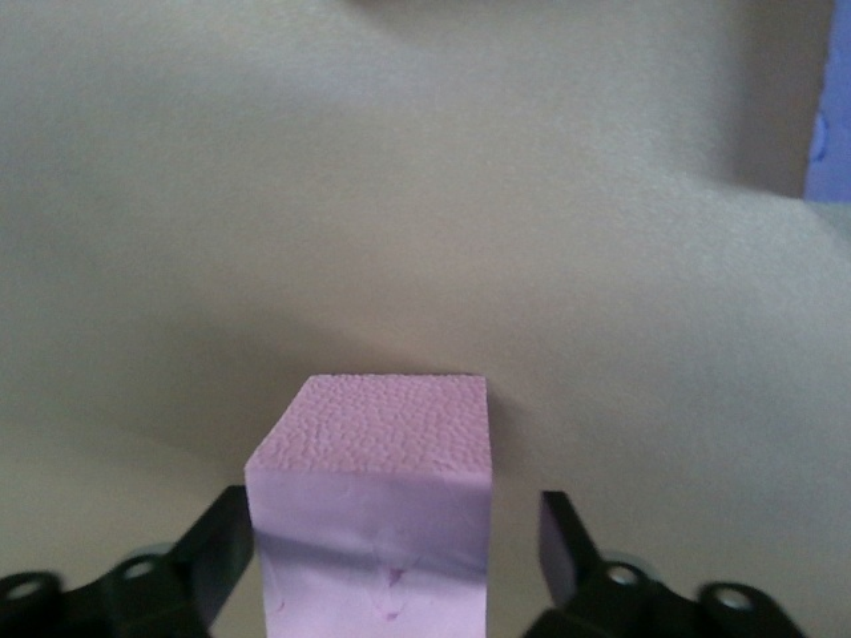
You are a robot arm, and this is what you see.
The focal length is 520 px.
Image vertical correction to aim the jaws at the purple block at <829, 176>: up
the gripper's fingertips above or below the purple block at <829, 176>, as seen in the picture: below
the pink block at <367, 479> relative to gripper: 0.4 centimeters left / 3.1 centimeters up / 4.5 centimeters back
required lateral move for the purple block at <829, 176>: right
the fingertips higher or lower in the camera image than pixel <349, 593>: higher
